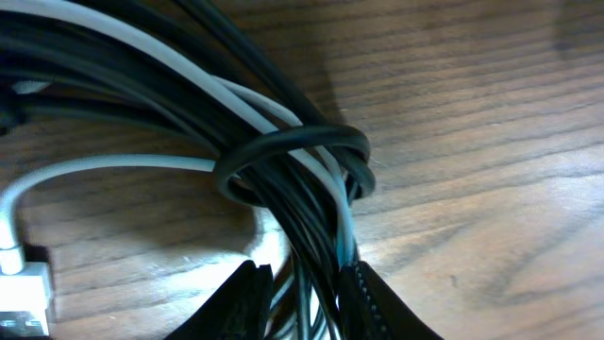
### Are my finger tips less than 100 mm off from the plug seen at (x=25, y=289)? Return a boolean.
true

